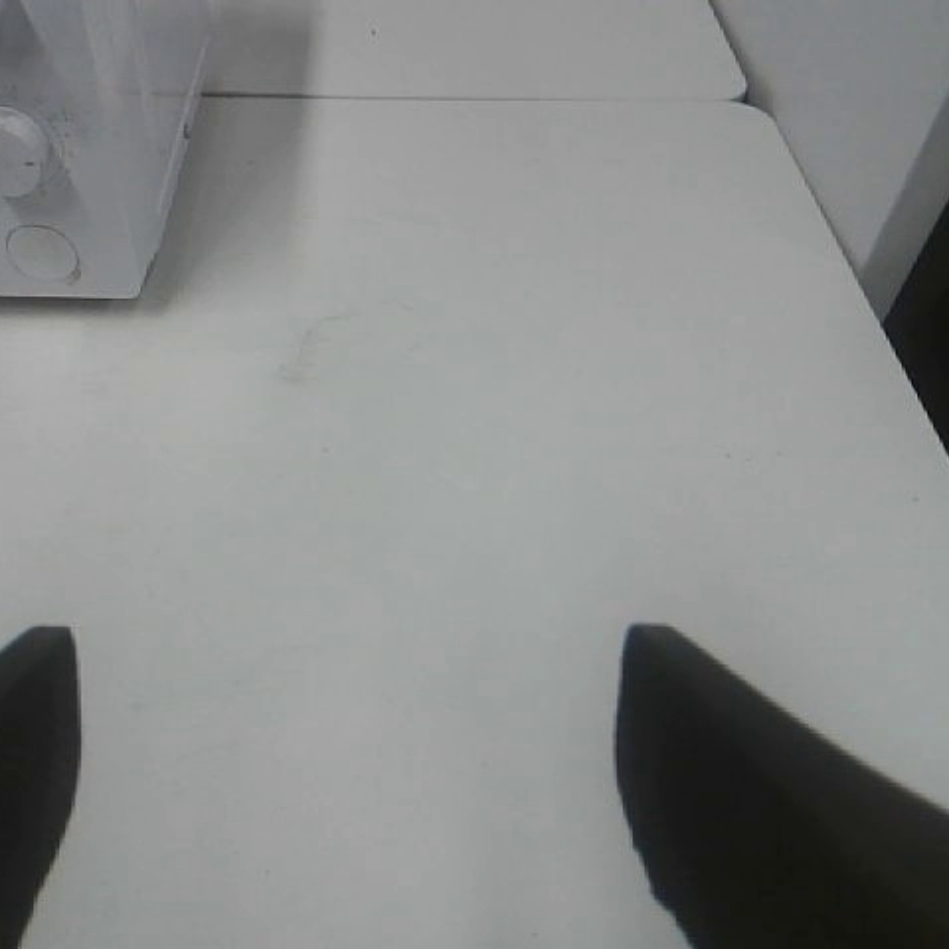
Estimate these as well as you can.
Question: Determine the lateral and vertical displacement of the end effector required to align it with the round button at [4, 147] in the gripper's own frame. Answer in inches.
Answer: 5.8 inches to the left, then 1.4 inches up

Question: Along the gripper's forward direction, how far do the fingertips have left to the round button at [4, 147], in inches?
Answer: approx. 14.3 inches

